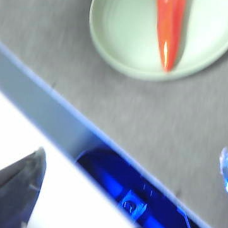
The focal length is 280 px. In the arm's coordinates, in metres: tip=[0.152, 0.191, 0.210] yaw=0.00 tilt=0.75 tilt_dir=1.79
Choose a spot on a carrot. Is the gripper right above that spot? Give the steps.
Carrot: at (171, 10)
Spot straight below the gripper: (168, 186)
Error right in the image: about 0.014 m
Error up in the image: about 0.202 m
Image right, in the arm's axes = (cos(yaw), sin(yaw)) = (cos(0.00), sin(0.00)) = (1.000, 0.000)
Image up, in the arm's axes = (-sin(yaw), cos(yaw)) = (0.000, 1.000)
Move = error right * image right + error up * image up = 0.014 * (1.000, 0.000) + 0.202 * (0.000, 1.000) = (0.014, 0.202) m
Target = tip + move = (0.152, 0.191) + (0.014, 0.202) = (0.166, 0.393) m
Length of the move = sqrt(0.014^2 + 0.202^2) = 0.202 m
Lined up (within 0.02 m)? 0.202 >= 0.02, so no
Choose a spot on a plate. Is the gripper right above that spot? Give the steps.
Plate: at (117, 21)
Spot straight below the gripper: (168, 186)
Error right in the image: about -0.062 m
Error up in the image: about 0.221 m
Image right, in the arm's axes = (cos(yaw), sin(yaw)) = (cos(0.00), sin(0.00)) = (1.000, 0.000)
Image up, in the arm's axes = (-sin(yaw), cos(yaw)) = (0.000, 1.000)
Move = error right * image right + error up * image up = -0.062 * (1.000, 0.000) + 0.221 * (0.000, 1.000) = (-0.062, 0.221) m
Target = tip + move = (0.152, 0.191) + (-0.062, 0.221) = (0.090, 0.412) m
Length of the move = sqrt((-0.062)^2 + 0.221^2) = 0.230 m
Lined up (within 0.02 m)? 0.230 >= 0.02, so no
